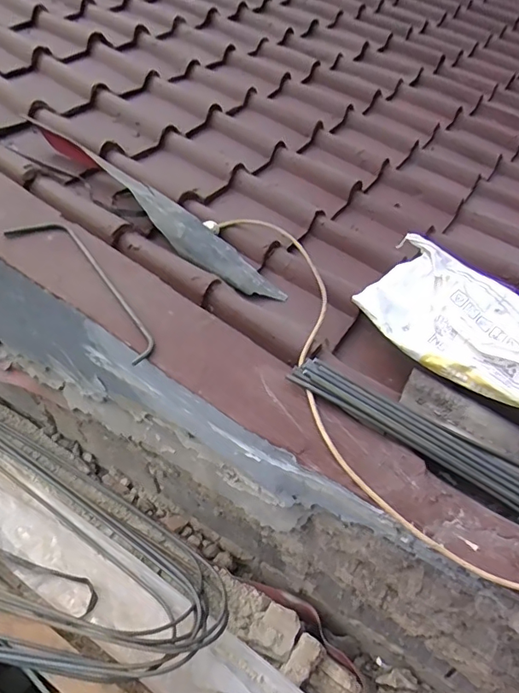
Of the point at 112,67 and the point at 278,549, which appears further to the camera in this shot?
the point at 112,67

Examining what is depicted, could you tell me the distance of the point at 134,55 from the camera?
157.1 centimetres

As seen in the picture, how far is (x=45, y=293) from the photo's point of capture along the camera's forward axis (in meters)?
0.822

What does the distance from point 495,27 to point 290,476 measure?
2.463m

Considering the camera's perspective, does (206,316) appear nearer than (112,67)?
Yes

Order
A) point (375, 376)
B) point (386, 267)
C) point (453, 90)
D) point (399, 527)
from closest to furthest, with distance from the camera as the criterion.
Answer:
point (399, 527) → point (375, 376) → point (386, 267) → point (453, 90)

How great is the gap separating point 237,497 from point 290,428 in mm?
219

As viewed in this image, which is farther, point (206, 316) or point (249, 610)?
point (249, 610)

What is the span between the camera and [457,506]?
26.83 inches

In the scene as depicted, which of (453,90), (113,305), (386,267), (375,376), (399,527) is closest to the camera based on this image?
(399,527)

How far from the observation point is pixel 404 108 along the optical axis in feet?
5.560

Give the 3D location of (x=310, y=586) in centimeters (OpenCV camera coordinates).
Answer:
(10.5, 49.9, 95.1)

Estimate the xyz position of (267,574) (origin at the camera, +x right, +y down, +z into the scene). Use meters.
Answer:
(0.018, 0.520, 1.051)

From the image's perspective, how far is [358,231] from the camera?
117.3cm

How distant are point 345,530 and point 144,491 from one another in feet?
2.082

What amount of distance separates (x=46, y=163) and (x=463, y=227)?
101.2 centimetres

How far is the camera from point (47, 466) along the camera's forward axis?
1.244 meters

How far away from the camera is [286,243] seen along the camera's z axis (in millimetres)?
1059

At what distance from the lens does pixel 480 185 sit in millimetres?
1442

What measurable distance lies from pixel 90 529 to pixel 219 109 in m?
1.152

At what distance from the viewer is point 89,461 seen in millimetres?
1286

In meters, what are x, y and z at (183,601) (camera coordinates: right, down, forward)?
(-0.161, 0.538, 0.978)

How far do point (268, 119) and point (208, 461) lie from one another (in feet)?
3.441
